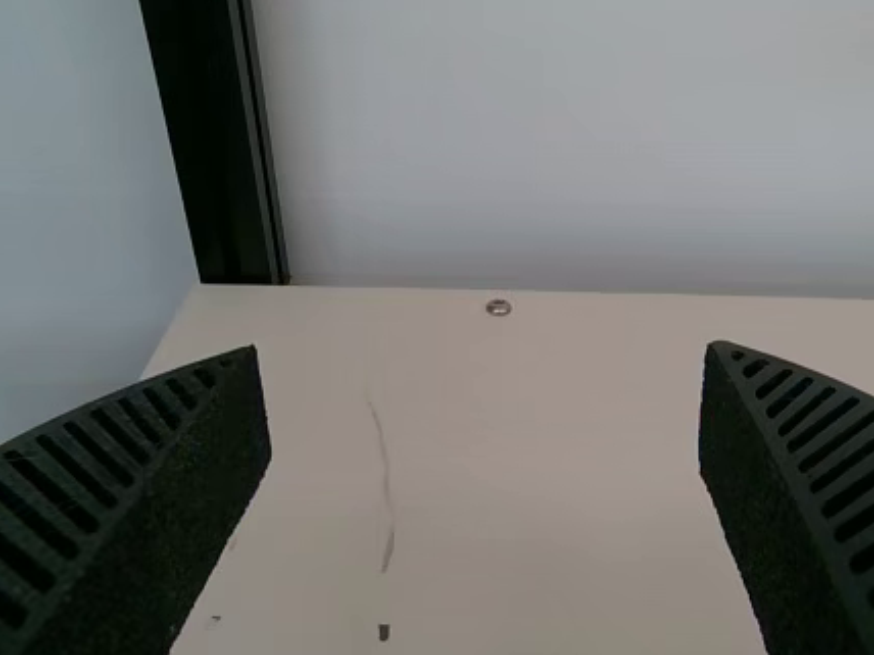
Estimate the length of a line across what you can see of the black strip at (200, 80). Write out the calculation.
Physical size ≈ 4.8 cm
Opposite edges: (159, 87), (258, 72)
Size in the image = √((258 − 159)² + (87 − 72)²) = 100 px
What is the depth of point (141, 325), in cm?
51.5
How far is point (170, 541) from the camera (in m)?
0.103
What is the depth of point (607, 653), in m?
0.276
